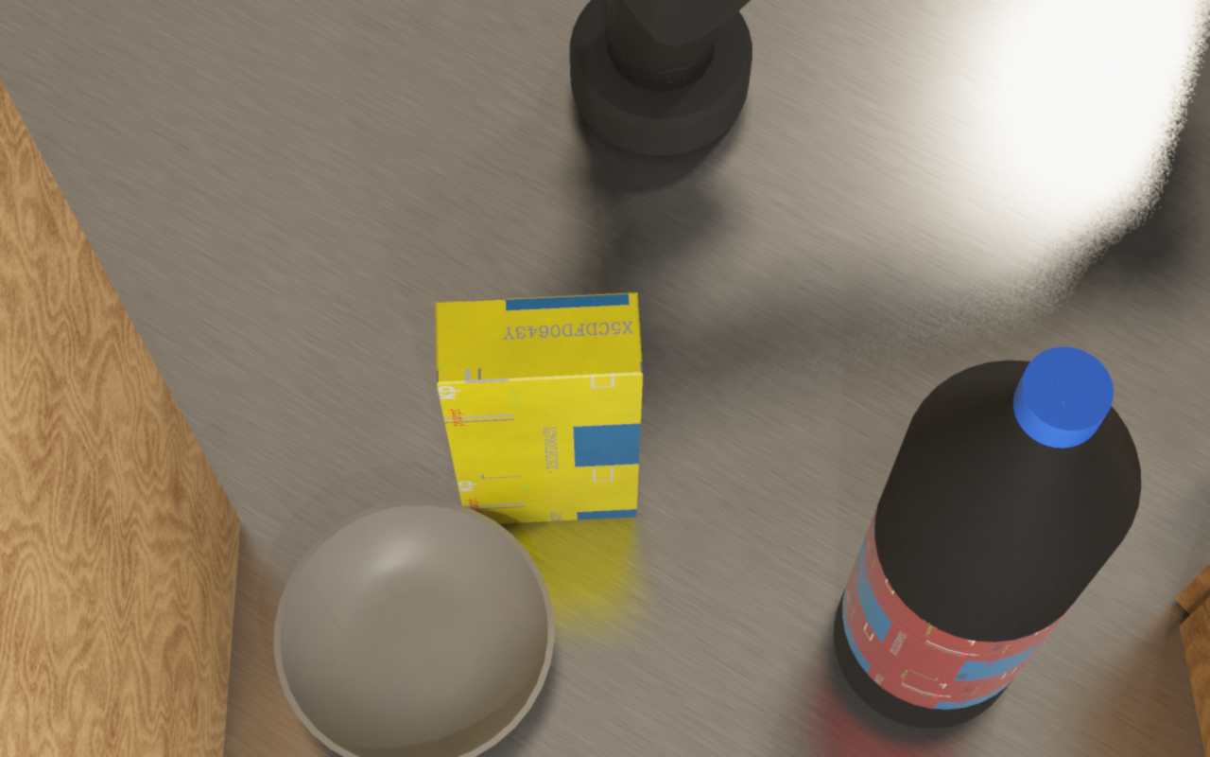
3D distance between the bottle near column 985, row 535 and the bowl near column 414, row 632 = 33.4 cm
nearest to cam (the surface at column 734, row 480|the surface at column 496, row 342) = The surface at column 496, row 342
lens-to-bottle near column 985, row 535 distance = 68.7 cm
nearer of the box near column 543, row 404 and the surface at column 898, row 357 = The box near column 543, row 404
